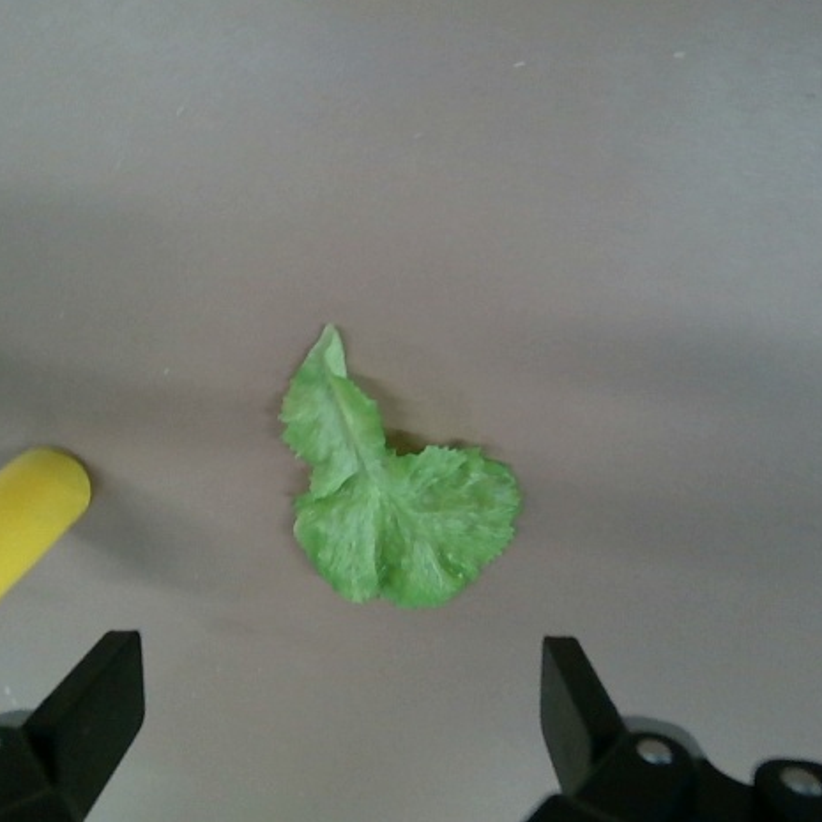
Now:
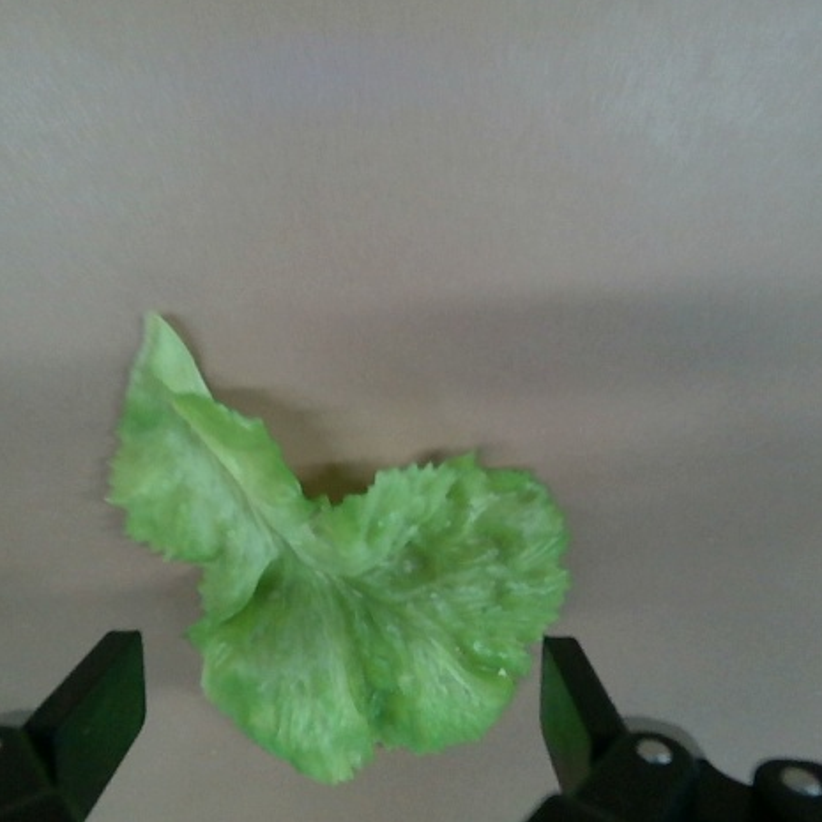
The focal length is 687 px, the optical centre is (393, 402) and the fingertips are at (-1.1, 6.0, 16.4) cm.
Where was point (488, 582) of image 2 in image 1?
[467, 521]
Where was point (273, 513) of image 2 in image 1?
[363, 449]
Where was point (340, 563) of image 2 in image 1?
[390, 486]
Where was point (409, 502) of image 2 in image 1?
[438, 465]
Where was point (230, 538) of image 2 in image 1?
[334, 455]
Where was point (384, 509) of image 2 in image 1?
[424, 465]
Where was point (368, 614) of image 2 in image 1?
[395, 518]
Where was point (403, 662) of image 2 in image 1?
[407, 551]
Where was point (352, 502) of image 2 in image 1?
[409, 457]
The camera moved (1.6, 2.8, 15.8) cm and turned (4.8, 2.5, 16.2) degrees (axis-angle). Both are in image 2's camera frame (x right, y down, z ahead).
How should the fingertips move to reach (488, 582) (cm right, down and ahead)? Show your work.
Match in image 1: (467, 521)
Lens distortion: small
Without the rotation = (467, 521) rotated by (-4.8, -2.5, -16.2) degrees = (477, 558)
Shift in y = 558 − 582 = -24 px
Pixels from centre = 558 − 402 = 156 px
Depth = (focal length × move down − pixels from centre × move ahead) / shift = (687 × 2.8 − 156 × 15.8) / (-24) = (1923.6 − 2464.8) / (-24) = -541.2 / (-24) = 22.6 cm
Right of the camera = (x − centre x) × depth / focal length = (488 − 393) × 22.6 / 687 = 3.1 cm
Down from the camera = (y − centre y) × depth / focal length = (582 − 402) × 22.6 / 687 = 5.9 cm
From the fingertips = (right, down, depth) − fingertips = (3.1, 5.9, 22.6) − (-1.1, 6.0, 16.4) = (4.2, -0.1, 6.2) cm
Between the fingers? no
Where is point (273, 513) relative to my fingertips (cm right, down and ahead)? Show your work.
Match in image 1: (363, 449)
Lens distortion: small
Without the rotation = (363, 449) rotated by (-4.8, -2.5, -16.2) degrees = (355, 518)
Shift in x = 355 − 273 = 82 px
Pixels from centre = 355 − 393 = -38 px
Depth = (focal length × move right − pixels from centre × move ahead) / shift = (687 × 1.6 − (-38) × 15.8) / 82 = (1099.2 − (-600.4)) / 82 = 1699.6 / 82 = 20.7 cm
Right of the camera = (x − centre x) × depth / focal length = (273 − 393) × 20.7 / 687 = -3.6 cm
Down from the camera = (y − centre y) × depth / focal length = (513 − 402) × 20.7 / 687 = 3.3 cm
From the fingertips = (right, down, depth) − fingertips = (-3.6, 3.3, 20.7) − (-1.1, 6.0, 16.4) = (-2.5, -2.7, 4.3) cm
Between the fingers? no
